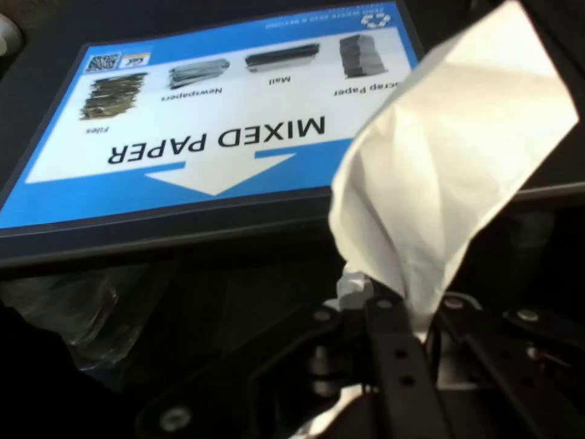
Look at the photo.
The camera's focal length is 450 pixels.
Kindly provide the distance between the point at (10, 52) and the crumpled white paper near (451, 152). Measure in inches. Use a full sentence.
The 3D distance between the point at (10, 52) and the crumpled white paper near (451, 152) comes to 37.9 inches.
Compute the norm of the vector from the point at (233, 96) to the point at (242, 147). Measure in inches. Use a full sentence.
The segment joining the point at (233, 96) and the point at (242, 147) has a length of 2.3 inches.
Can you tell how far the crumpled white paper near (451, 152) is from the camera (inches)? Use a full sentence.
The crumpled white paper near (451, 152) sits 5.1 inches from the camera.
Looking at this photo, would you say the point at (436, 126) is nearer to the camera than the point at (10, 52)? Answer yes or no.
Yes
